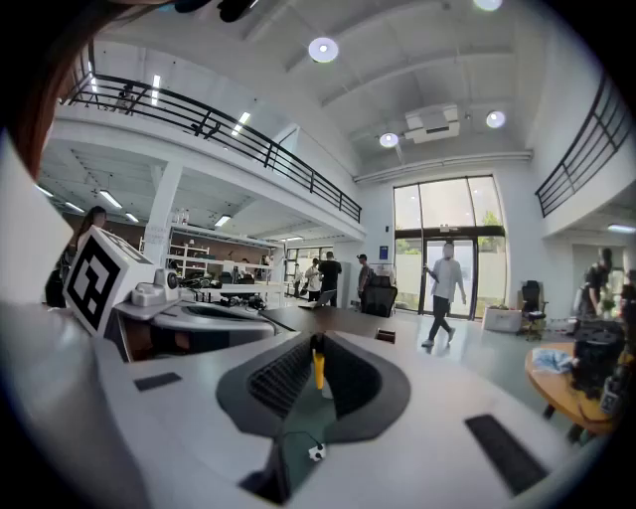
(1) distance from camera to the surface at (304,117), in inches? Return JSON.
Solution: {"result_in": 119.3}
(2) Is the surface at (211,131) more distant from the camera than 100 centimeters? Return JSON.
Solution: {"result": true}
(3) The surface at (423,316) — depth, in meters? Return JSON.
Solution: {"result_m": 3.567}
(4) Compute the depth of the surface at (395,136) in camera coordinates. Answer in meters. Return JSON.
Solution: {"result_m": 2.947}
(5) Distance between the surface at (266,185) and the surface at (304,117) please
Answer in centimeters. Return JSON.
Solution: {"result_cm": 253.1}
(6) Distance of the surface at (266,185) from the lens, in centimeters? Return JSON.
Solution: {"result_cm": 223.3}
